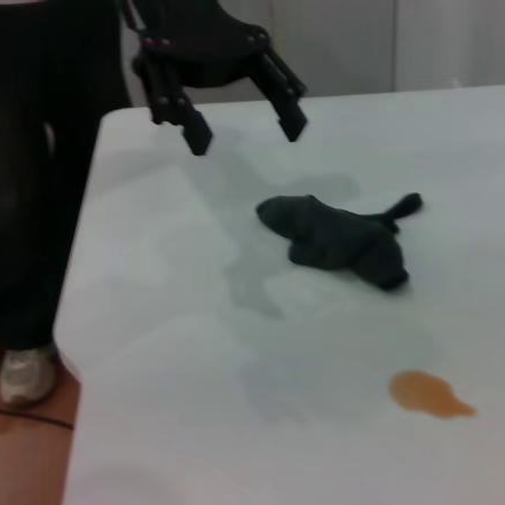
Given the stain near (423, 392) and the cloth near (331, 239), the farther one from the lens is the cloth.
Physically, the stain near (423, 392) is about 0.05 m in length.
